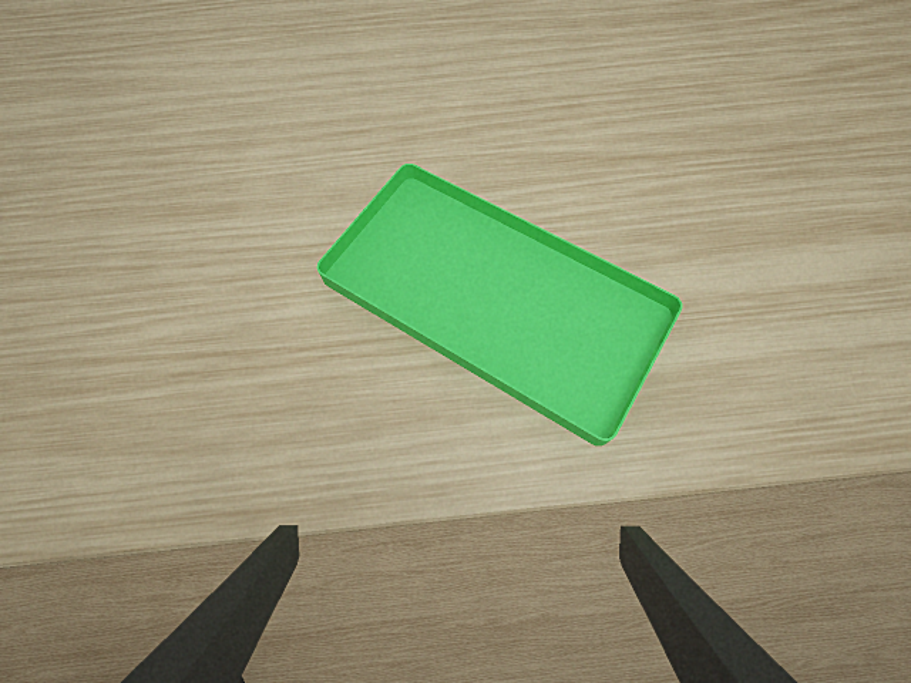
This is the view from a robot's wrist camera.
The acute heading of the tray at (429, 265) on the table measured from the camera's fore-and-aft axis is 55°.
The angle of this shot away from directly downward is 23°.
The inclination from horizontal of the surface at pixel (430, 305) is 0°.
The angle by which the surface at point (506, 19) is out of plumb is 90°.
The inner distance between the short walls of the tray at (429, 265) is 23.8 cm.
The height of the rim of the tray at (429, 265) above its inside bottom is 1.6 cm.
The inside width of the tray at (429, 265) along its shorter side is 11.8 cm.
